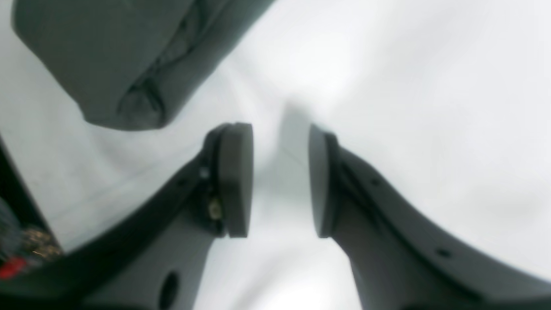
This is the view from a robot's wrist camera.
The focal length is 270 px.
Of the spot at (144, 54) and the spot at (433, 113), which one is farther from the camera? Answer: the spot at (144, 54)
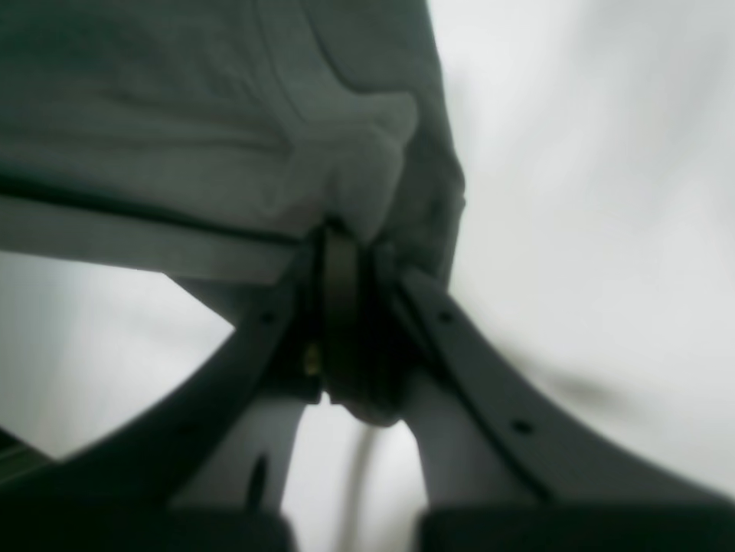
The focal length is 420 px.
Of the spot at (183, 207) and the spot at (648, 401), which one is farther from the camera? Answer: the spot at (183, 207)
